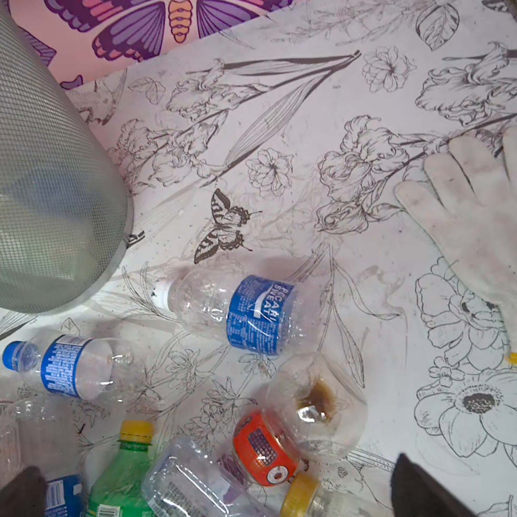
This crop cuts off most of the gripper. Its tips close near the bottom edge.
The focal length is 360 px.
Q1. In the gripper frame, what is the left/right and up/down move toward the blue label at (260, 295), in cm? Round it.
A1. 3 right; 6 down

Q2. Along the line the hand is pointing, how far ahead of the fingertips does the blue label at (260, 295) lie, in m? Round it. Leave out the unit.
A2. 0.21

